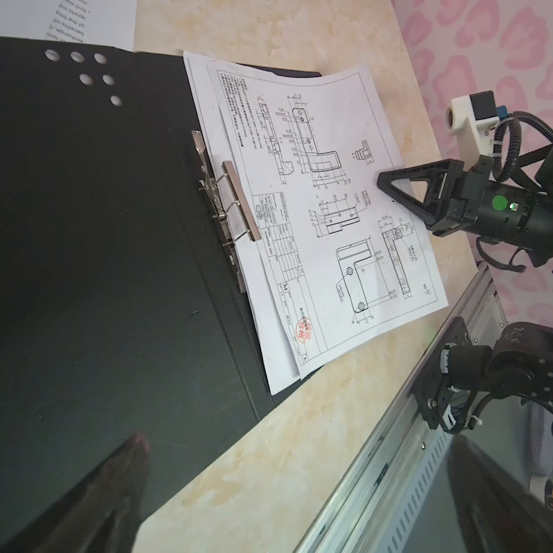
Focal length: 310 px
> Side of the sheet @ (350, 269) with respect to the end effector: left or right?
right
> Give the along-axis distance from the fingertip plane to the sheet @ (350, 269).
27.8 centimetres
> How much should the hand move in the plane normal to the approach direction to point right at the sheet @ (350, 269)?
7.0 centimetres right, 7.5 centimetres down
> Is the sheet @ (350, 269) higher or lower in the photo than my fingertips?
higher
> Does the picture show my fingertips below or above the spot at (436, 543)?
above
